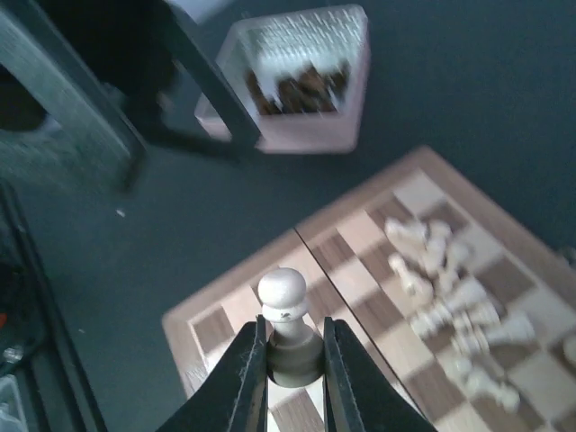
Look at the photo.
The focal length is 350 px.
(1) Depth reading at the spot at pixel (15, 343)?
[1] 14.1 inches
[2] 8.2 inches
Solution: 1
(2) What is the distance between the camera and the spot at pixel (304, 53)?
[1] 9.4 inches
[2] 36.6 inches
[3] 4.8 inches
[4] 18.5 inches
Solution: 4
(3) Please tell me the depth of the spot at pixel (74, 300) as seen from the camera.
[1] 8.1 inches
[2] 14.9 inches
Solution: 2
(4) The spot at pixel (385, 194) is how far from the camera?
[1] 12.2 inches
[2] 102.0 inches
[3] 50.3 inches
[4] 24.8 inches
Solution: 1
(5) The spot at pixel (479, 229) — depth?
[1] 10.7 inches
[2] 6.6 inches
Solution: 1
